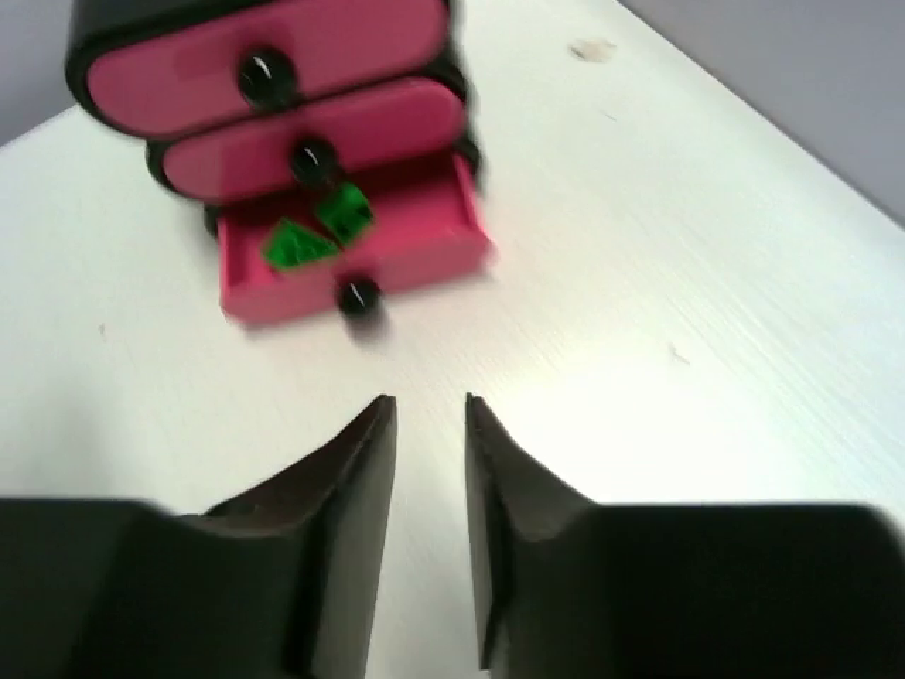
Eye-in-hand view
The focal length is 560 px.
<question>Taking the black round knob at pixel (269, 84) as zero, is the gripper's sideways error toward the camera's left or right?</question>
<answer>right</answer>
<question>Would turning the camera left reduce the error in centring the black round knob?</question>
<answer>yes</answer>
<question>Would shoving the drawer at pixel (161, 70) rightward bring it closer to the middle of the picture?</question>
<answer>yes</answer>
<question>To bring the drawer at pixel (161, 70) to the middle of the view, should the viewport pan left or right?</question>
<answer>left</answer>
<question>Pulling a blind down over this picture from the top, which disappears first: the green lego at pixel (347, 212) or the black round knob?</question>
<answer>the black round knob</answer>
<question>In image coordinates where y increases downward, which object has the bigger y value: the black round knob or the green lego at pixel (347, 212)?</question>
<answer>the green lego</answer>
